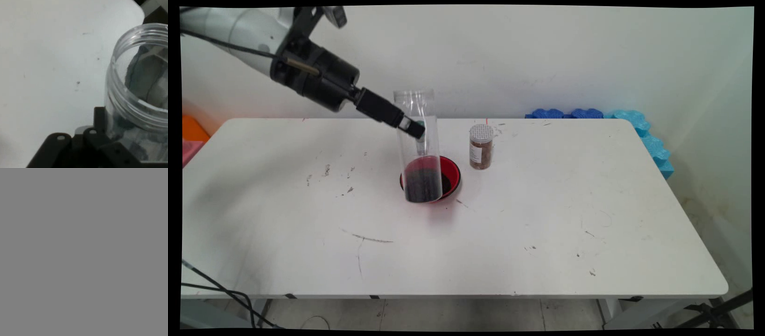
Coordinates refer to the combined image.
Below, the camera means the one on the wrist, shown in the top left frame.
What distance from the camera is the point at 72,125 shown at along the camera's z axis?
20.94 inches

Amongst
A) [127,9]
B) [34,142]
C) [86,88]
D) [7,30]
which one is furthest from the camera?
[127,9]

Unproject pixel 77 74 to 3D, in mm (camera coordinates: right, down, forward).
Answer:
(-14, -22, 592)

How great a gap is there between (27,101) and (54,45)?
15.2cm

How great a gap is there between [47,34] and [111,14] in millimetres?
235

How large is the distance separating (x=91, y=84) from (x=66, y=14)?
0.597 feet

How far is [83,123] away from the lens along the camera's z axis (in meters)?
0.55

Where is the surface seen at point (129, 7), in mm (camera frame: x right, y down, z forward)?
(138, -233, 808)

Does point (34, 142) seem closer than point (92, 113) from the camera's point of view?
Yes

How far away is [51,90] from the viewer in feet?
1.76

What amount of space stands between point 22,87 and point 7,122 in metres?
0.07

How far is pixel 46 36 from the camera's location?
58.6cm

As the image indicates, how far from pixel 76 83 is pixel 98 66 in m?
0.09

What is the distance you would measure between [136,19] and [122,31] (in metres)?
0.10

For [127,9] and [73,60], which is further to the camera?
[127,9]

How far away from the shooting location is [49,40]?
1.919 ft

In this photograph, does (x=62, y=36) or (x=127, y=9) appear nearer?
(x=62, y=36)

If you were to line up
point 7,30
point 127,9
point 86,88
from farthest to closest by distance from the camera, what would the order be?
point 127,9 > point 86,88 > point 7,30

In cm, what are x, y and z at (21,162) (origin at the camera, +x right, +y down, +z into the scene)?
(-10.3, 13.0, 45.0)

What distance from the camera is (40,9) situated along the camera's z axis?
60.8 centimetres

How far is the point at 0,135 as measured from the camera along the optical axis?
0.45m

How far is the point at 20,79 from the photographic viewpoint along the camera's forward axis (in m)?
0.51

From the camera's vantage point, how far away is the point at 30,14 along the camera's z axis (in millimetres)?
585
